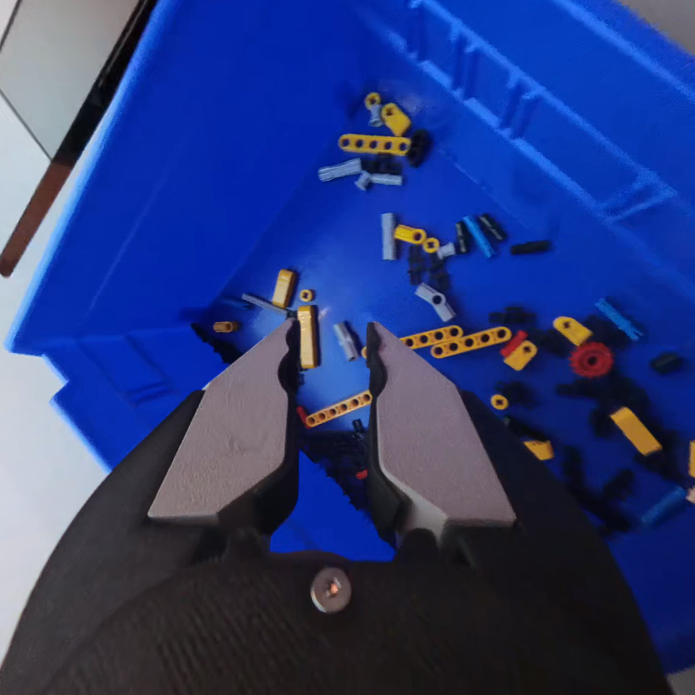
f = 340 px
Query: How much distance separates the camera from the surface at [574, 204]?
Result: 12.9 centimeters.
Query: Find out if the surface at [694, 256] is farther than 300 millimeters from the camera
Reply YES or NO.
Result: NO.
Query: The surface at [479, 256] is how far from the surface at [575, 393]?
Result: 8.4 centimeters.
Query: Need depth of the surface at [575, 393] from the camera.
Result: 17.3 centimeters.
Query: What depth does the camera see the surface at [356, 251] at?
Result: 19.8 centimeters.
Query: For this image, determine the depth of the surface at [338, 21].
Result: 14.6 centimeters.
